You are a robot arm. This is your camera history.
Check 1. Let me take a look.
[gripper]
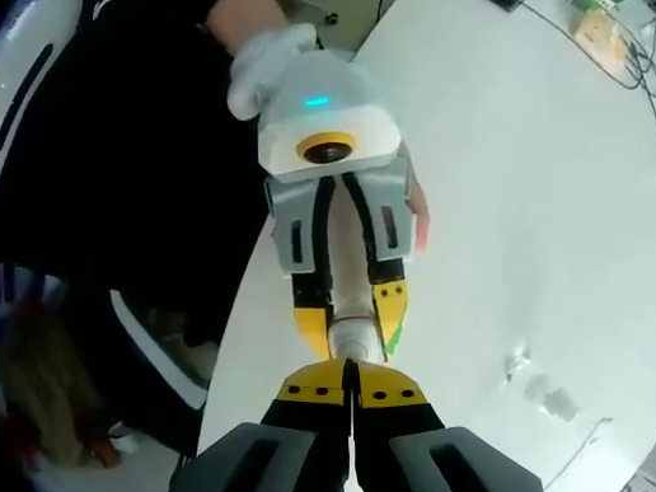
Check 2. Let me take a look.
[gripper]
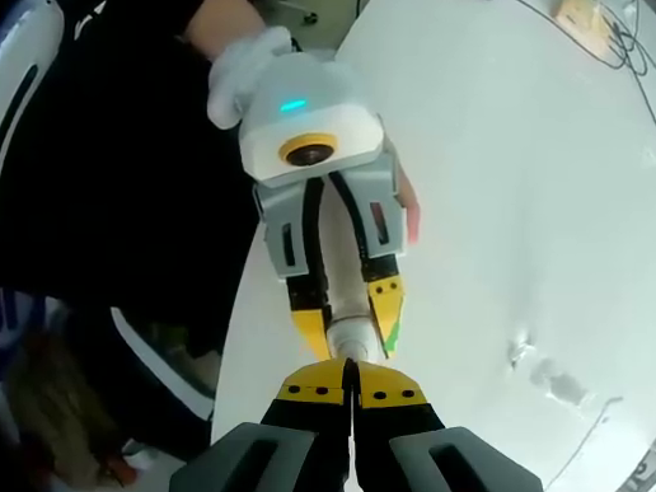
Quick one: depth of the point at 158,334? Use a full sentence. Along the camera's viewing axis, the point at 158,334 is 12.3 inches out.
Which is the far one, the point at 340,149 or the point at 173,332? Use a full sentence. Between the point at 340,149 and the point at 173,332, the more distant from the lens is the point at 173,332.
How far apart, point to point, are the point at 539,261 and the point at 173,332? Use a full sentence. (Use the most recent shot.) Going straight from the point at 539,261 to the point at 173,332 covers 17.4 inches.
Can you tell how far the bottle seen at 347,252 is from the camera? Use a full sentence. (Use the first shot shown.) The camera sees the bottle seen at 347,252 at a depth of 9.3 inches.
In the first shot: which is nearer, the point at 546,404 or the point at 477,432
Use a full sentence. When the point at 546,404 and the point at 477,432 are compared by distance to the camera, the closer is the point at 546,404.
